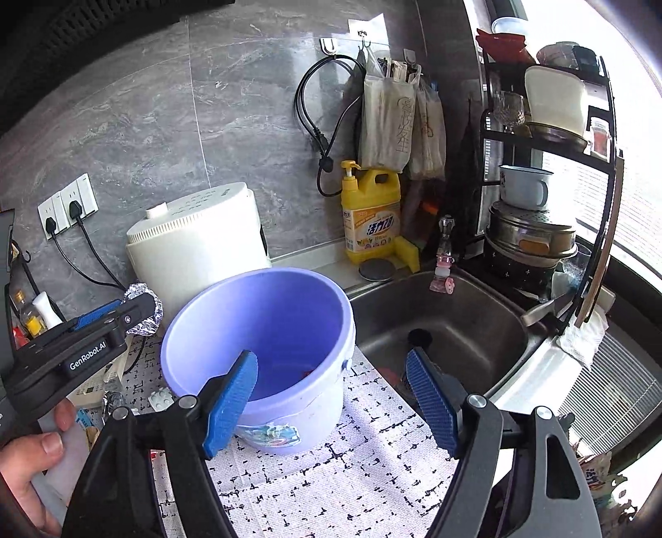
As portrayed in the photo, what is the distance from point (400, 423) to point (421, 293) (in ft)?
1.192

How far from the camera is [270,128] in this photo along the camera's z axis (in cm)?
44.0

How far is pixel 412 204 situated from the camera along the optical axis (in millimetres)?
609

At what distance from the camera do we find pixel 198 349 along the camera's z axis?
26.5 cm

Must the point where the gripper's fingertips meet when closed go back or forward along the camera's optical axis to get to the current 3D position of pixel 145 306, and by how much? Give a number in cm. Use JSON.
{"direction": "forward", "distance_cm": 2.9}

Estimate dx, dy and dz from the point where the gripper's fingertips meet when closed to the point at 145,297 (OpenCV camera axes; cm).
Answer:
(-14.5, -2.6, 3.1)

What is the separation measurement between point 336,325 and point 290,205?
1.214ft

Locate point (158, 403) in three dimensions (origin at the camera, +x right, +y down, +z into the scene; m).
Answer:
(-0.278, 0.194, 0.308)

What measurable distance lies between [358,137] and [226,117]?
29.2 cm

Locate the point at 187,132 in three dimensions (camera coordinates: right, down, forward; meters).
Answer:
(-0.279, -0.294, 0.372)

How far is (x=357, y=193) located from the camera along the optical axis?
1.690 ft

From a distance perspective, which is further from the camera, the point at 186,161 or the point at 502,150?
the point at 502,150

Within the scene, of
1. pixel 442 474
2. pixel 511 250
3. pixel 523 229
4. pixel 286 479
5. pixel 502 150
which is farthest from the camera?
pixel 502 150

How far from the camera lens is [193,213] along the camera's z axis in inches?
10.27

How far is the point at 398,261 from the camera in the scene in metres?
0.592

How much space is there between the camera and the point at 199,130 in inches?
14.99

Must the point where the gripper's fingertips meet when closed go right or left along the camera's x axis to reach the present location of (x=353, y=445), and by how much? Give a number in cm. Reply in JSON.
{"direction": "right", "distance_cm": 2.7}

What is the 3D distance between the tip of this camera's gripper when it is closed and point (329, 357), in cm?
6.1

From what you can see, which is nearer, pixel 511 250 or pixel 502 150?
pixel 511 250

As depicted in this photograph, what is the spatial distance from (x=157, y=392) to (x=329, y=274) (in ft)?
1.451

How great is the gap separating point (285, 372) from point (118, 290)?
45.0 cm

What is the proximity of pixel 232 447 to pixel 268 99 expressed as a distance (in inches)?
23.86

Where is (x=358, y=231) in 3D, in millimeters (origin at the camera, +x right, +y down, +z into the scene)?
(62, -117, 557)

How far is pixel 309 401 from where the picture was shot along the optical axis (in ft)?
0.561

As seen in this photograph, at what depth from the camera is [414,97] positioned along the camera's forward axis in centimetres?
43.1

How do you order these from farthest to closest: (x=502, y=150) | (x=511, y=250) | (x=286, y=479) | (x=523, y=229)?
(x=502, y=150) → (x=511, y=250) → (x=523, y=229) → (x=286, y=479)

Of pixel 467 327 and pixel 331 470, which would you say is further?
pixel 467 327
